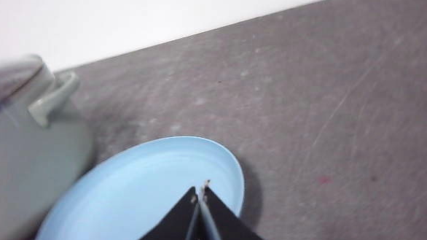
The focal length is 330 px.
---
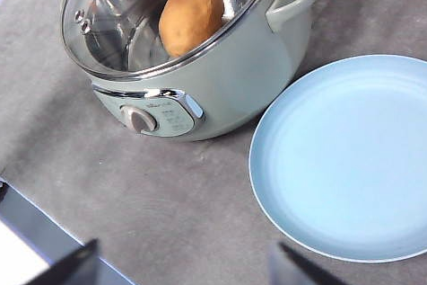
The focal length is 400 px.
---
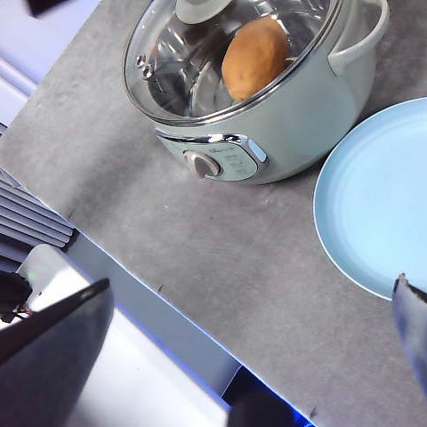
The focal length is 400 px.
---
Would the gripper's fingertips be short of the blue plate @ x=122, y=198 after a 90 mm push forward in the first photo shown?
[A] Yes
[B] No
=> [A]
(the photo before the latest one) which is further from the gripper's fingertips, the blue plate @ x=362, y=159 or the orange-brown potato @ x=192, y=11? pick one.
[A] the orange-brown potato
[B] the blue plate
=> [A]
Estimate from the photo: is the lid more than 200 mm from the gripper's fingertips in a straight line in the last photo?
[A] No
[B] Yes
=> [B]
